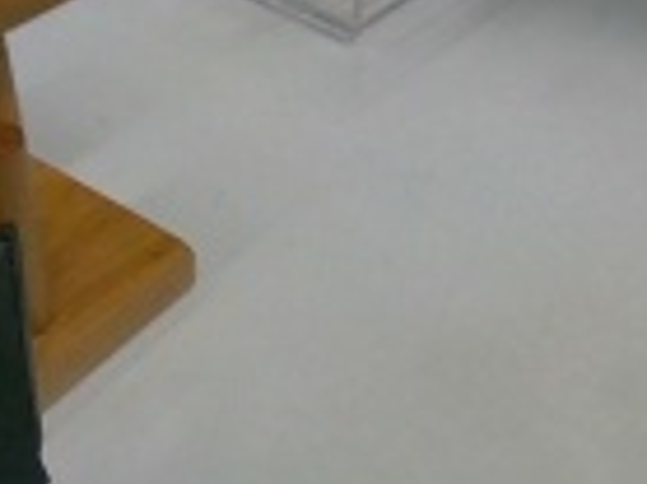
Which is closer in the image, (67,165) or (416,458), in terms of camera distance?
(416,458)

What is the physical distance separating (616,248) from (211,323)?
12.4 centimetres

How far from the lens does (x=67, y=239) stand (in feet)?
0.897

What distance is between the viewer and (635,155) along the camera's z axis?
0.338 metres

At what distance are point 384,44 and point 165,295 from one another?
0.154m

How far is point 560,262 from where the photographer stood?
29.7cm

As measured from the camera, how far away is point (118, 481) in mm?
238

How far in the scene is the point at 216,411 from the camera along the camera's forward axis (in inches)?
9.97

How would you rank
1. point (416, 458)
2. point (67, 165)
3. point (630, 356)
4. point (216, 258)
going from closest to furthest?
point (416, 458), point (630, 356), point (216, 258), point (67, 165)

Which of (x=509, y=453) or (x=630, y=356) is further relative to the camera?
(x=630, y=356)

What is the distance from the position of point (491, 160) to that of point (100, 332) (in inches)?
5.63

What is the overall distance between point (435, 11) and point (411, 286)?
15.5 centimetres

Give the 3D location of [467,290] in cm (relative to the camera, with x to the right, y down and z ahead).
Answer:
(4.2, 1.4, 28.7)

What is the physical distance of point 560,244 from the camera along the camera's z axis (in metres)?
0.304

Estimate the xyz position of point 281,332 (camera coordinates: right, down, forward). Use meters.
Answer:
(-0.010, 0.024, 0.274)

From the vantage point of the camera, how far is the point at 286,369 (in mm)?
264

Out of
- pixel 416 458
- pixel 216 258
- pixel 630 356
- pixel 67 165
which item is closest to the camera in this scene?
pixel 416 458

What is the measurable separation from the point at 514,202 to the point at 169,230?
0.106 meters

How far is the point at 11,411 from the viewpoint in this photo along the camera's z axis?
86mm

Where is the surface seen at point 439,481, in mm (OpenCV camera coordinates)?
(28, 57, 241)

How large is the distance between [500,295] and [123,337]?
0.341 ft

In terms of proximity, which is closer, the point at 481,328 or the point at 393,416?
the point at 393,416

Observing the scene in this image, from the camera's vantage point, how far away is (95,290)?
260mm
